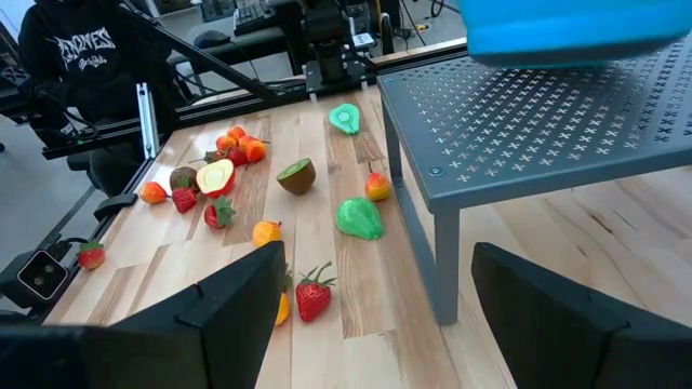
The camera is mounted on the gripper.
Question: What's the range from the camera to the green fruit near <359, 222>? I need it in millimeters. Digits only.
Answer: 381

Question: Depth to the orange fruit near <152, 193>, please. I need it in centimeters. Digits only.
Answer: 50.9

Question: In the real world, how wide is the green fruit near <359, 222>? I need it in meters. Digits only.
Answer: 0.048

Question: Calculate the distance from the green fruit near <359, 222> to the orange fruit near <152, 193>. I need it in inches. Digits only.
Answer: 12.7

